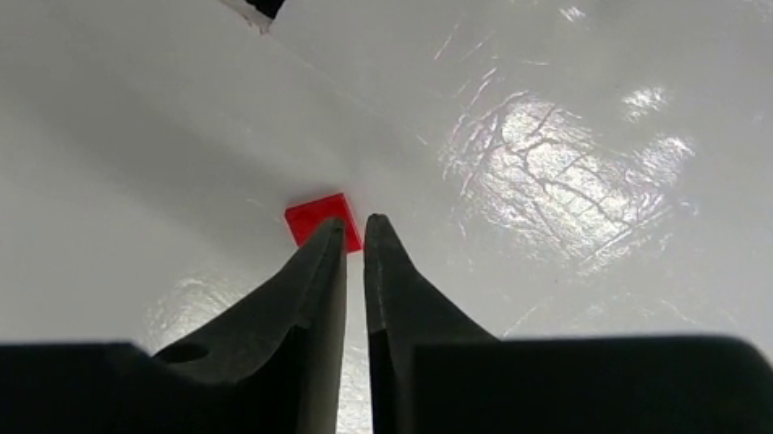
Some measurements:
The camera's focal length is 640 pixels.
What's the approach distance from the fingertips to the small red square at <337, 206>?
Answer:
0.6 inches
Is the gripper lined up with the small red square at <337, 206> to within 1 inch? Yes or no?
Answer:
Yes
